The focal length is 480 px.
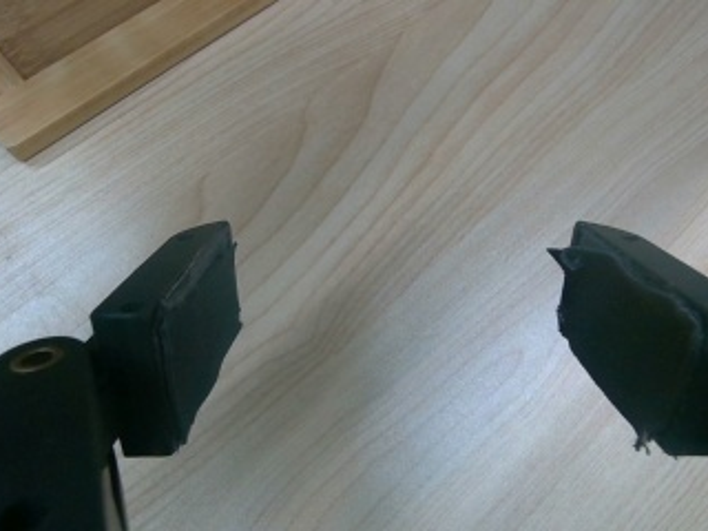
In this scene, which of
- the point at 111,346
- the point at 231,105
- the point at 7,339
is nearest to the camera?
the point at 111,346

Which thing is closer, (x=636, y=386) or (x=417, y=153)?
(x=636, y=386)

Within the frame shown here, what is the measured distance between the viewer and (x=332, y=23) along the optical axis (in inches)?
8.35

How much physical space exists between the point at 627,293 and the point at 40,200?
193 mm

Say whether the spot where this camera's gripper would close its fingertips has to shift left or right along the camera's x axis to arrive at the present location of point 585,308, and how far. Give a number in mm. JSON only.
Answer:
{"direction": "right", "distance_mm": 39}

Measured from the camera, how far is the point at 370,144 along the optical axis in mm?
200

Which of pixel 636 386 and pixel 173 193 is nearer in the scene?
pixel 636 386

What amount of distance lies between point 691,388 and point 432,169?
0.470 ft

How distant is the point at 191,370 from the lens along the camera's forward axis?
8.2 centimetres

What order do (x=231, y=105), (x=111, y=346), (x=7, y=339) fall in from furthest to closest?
1. (x=231, y=105)
2. (x=7, y=339)
3. (x=111, y=346)

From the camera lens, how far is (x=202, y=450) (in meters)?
0.167

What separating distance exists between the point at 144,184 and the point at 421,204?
0.108 m

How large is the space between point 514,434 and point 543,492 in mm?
23

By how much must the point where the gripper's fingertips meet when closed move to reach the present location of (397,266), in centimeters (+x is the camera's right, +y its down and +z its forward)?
(0.9, 0.5, 8.1)

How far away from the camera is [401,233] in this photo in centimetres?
19.2

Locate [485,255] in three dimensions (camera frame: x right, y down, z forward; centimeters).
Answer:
(5.4, -0.4, 19.4)

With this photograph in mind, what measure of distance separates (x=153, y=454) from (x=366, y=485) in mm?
109

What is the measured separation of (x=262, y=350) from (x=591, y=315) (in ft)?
0.384

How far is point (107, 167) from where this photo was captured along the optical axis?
0.610 feet

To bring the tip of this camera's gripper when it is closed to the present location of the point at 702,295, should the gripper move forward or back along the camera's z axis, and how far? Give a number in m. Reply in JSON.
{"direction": "back", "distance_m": 0.035}

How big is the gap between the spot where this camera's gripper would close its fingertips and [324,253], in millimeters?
82

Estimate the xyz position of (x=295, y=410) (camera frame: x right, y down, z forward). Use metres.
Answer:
(-0.021, 0.052, 0.173)

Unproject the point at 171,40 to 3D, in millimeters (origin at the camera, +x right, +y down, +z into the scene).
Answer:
(-72, -89, 190)

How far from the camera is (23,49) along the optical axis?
0.617 feet

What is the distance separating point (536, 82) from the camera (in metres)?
0.216

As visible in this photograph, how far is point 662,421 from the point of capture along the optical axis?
76mm
